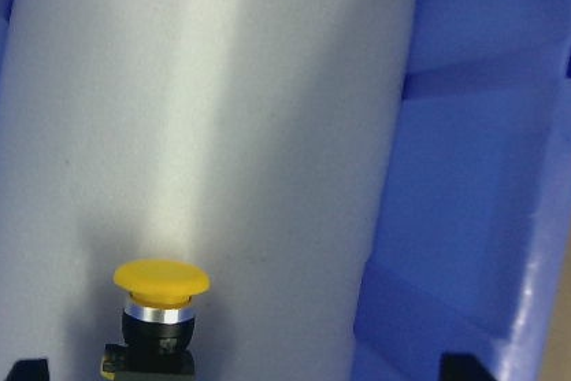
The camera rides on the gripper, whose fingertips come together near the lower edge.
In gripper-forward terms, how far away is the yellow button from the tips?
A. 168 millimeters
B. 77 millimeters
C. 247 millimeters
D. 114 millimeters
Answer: D. 114 millimeters
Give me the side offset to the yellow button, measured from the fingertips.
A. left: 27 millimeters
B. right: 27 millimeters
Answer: A. left: 27 millimeters
